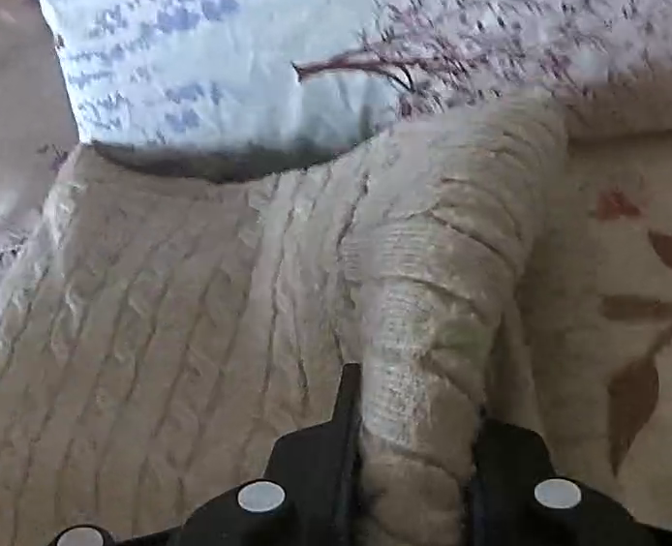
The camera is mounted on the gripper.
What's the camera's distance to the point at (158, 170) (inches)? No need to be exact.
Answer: 10 inches.
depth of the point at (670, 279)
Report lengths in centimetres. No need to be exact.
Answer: 18 centimetres.
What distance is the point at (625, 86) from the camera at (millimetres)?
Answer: 183 millimetres.
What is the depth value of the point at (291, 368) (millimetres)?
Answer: 182 millimetres.
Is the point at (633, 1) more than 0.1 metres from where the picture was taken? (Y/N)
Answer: Y.
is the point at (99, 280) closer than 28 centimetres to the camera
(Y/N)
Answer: Y.
